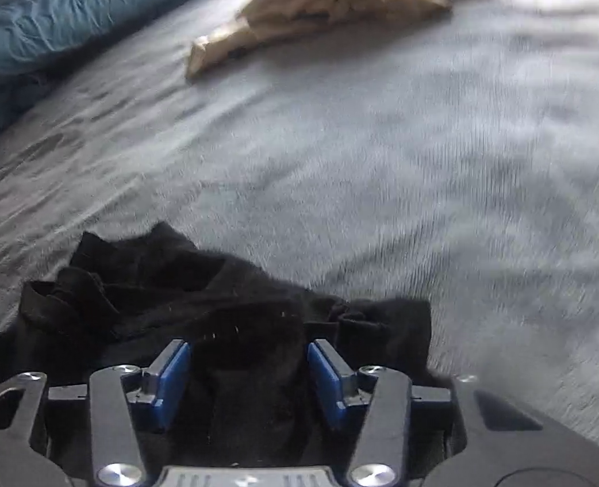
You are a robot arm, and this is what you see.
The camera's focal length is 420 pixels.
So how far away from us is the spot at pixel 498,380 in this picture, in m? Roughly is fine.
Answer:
0.15m
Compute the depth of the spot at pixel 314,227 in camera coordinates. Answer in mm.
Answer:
241mm
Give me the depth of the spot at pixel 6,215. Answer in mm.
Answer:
423mm
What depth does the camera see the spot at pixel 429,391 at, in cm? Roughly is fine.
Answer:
9cm
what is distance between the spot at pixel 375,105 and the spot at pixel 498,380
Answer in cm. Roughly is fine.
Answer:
25cm
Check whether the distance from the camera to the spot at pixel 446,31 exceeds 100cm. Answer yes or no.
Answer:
No
